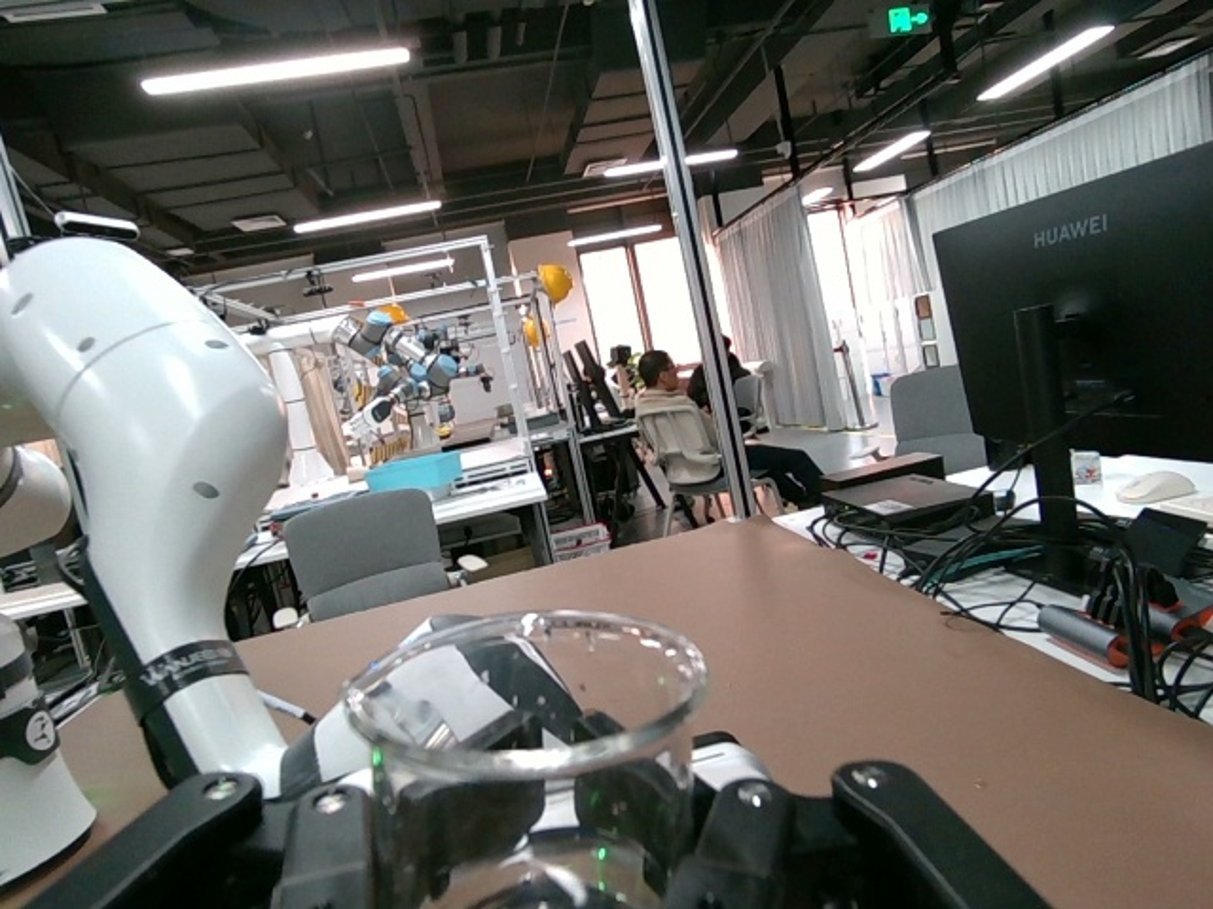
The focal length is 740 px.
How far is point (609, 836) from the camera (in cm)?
9.8
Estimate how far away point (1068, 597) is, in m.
0.818
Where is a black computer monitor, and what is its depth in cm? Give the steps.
Location: (1113, 250)
Opposite edges: (1071, 190), (1130, 452)
Apparent span = sqrt((1130 - 1071)^2 + (452 - 190)^2) = 269 px
Actual span ≈ 30.8 cm
Distance from the camera = focal length * actual span / apparent span = 740 * 30.8 / 269 = 84.7 cm
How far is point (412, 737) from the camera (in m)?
0.121
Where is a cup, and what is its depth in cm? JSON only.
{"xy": [527, 733], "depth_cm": 13.5}
